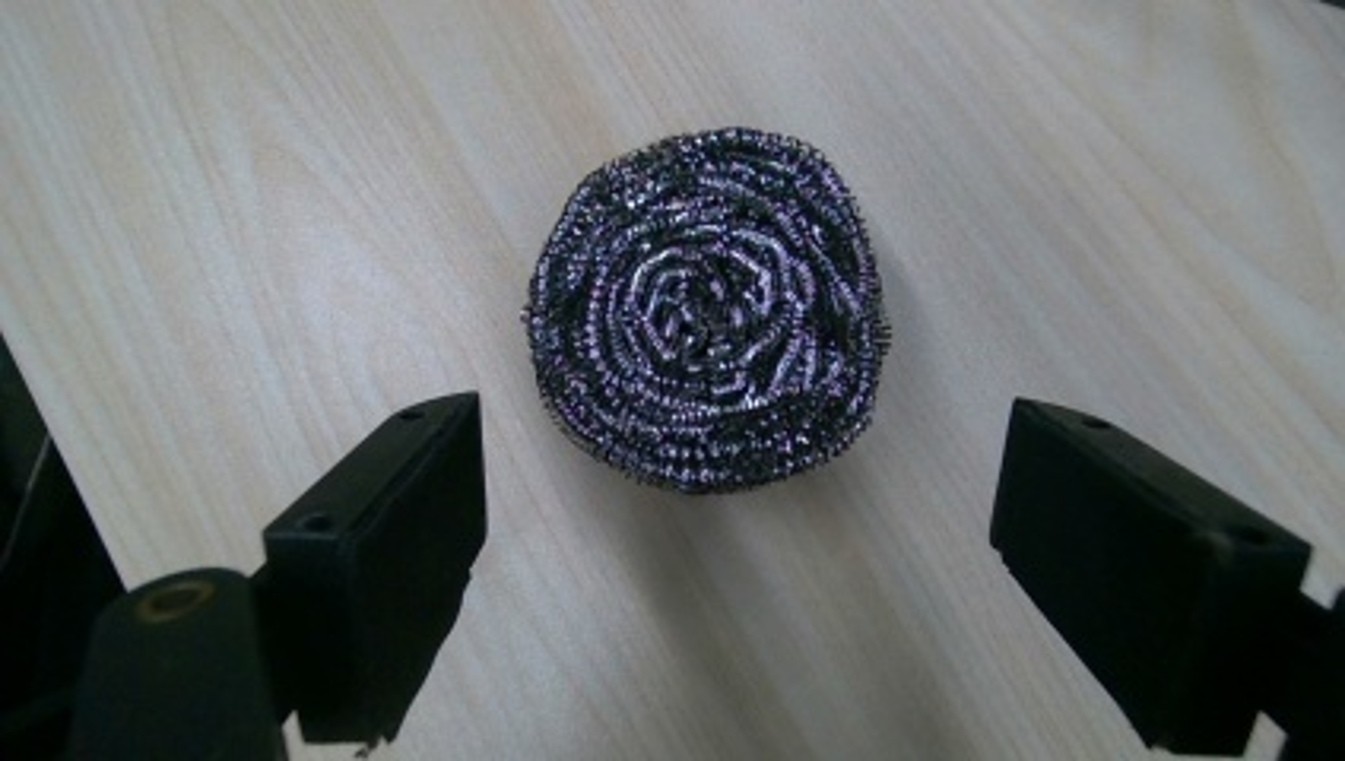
width across the round steel-wool scourer at (x=708, y=325) ... 5.5 centimeters.
the round steel-wool scourer at (x=708, y=325) distance from lens ... 10.2 centimeters.
